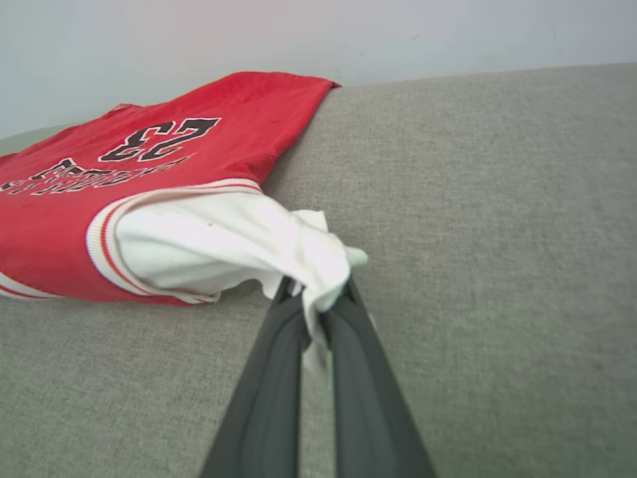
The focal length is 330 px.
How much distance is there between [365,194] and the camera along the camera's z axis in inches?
8.03

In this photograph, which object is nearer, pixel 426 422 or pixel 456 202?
pixel 426 422

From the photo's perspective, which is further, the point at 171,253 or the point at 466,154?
the point at 466,154

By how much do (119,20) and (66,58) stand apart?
0.149 m

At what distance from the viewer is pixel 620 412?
0.383 feet

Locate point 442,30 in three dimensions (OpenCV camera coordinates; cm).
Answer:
(15.7, -26.3, 39.9)

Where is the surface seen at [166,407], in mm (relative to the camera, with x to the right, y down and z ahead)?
(-71, 78, 149)

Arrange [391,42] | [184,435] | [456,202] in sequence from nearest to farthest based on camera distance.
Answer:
1. [184,435]
2. [456,202]
3. [391,42]

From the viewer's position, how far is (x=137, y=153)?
0.911ft

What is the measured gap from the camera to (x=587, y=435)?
0.115m

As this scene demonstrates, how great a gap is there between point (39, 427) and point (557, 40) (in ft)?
1.955

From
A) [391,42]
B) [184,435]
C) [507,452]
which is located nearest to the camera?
[507,452]

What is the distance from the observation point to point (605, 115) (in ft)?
0.701

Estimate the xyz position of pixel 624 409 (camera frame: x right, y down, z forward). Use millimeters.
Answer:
(116, 65, 117)

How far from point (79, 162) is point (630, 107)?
43.5 cm

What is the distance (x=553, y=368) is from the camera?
12.9cm

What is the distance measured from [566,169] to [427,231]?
0.313 feet

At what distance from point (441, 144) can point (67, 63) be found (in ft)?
2.147

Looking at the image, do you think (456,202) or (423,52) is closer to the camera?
(456,202)

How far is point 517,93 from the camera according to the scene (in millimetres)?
250

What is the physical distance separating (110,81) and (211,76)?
200 millimetres

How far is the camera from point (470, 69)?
42.9 centimetres

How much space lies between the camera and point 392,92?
11.35 inches
